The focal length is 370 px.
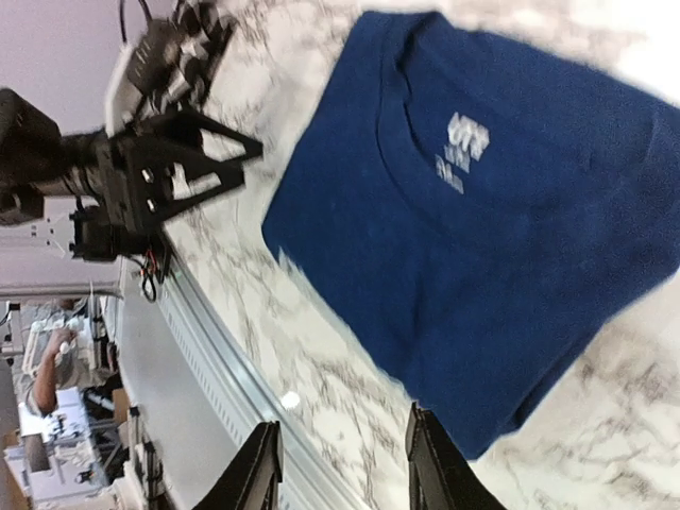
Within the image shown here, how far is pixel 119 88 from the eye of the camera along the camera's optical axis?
8.18 inches

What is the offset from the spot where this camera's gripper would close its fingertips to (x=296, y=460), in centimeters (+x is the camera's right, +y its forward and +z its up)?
(-3.3, 21.0, -14.2)

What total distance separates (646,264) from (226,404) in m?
0.422

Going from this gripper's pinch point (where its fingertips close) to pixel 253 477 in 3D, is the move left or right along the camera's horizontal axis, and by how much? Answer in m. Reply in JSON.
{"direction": "left", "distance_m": 0.018}

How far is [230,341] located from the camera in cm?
38.7

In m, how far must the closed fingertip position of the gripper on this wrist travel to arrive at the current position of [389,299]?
0.104

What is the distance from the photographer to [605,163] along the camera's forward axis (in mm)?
116

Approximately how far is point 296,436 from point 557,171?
11.55 inches

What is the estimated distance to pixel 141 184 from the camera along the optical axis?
21.6 cm

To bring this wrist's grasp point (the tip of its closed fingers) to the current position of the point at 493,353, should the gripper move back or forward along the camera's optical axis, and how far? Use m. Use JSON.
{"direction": "forward", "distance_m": 0.052}

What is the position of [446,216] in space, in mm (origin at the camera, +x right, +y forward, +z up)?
(54, 166, 17)

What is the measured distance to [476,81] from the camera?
0.521ft

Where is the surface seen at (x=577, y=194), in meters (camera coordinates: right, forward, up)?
(0.099, 0.124, 0.023)

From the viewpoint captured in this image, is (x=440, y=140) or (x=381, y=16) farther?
(x=381, y=16)

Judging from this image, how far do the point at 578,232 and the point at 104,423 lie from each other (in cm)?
367.7

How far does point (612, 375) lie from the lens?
0.135m

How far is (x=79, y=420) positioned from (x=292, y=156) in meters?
3.831

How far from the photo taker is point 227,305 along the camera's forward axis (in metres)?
0.387

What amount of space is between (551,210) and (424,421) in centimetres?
10.1

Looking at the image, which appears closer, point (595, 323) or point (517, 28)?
point (595, 323)

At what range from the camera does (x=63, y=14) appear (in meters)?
0.438

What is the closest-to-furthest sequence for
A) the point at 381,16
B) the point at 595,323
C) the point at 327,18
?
the point at 595,323, the point at 381,16, the point at 327,18

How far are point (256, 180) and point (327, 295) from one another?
173 millimetres

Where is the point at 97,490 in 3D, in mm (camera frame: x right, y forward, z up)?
(-2131, 2364, -2163)

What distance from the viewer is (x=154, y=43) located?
19.9 cm

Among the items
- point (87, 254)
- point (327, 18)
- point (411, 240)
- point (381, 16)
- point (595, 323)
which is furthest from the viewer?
point (87, 254)

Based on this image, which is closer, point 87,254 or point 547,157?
point 547,157
